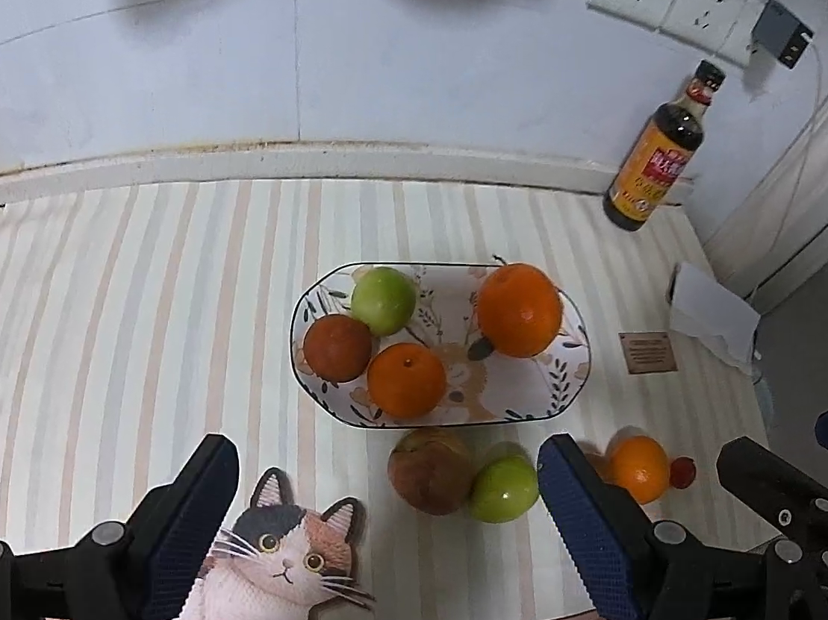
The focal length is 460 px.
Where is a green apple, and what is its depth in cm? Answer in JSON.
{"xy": [383, 300], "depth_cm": 37.1}
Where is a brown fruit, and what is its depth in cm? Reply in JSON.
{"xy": [338, 347], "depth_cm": 34.7}
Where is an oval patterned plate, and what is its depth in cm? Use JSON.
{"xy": [568, 382], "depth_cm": 39.2}
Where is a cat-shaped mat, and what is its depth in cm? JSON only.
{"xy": [269, 583], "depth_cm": 30.6}
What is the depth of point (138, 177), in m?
0.466
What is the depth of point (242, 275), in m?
0.434
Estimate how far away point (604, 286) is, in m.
0.474
